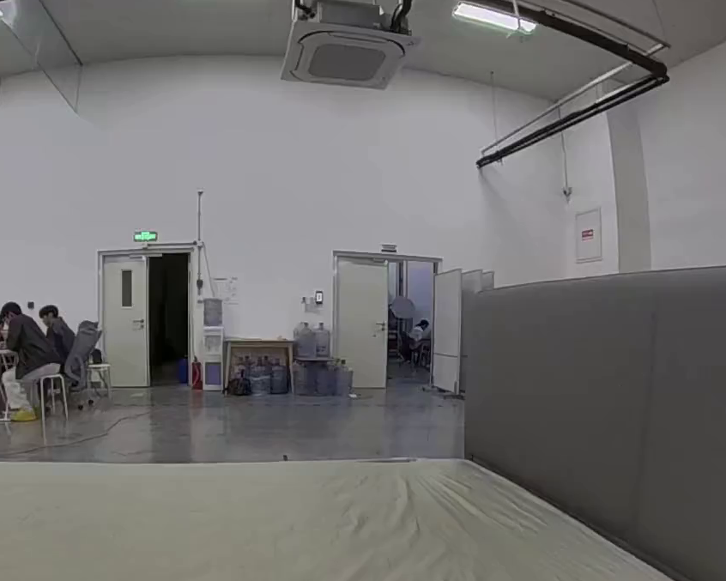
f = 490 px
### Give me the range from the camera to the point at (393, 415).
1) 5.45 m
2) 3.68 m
1

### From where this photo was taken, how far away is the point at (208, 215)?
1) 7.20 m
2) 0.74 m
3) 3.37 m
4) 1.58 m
1

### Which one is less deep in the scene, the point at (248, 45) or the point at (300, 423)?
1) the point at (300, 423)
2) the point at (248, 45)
1

